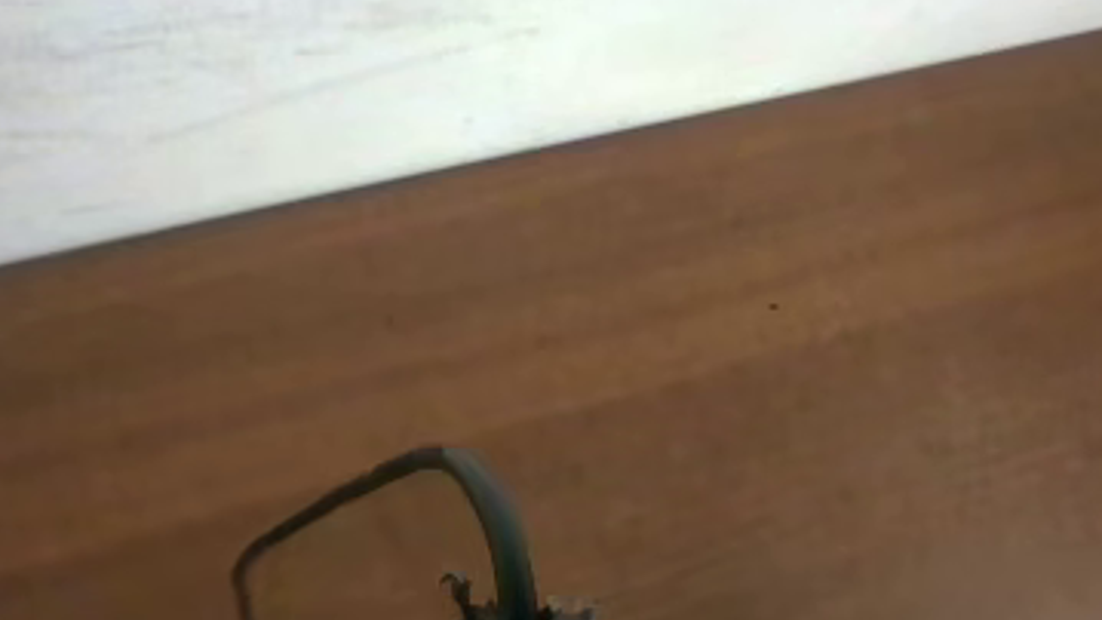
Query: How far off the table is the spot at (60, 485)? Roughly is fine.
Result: 0 millimeters
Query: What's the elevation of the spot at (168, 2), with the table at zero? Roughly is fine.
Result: 150 millimeters
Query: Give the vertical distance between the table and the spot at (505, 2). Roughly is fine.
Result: 117 millimeters
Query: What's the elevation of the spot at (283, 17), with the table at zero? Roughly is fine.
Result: 131 millimeters
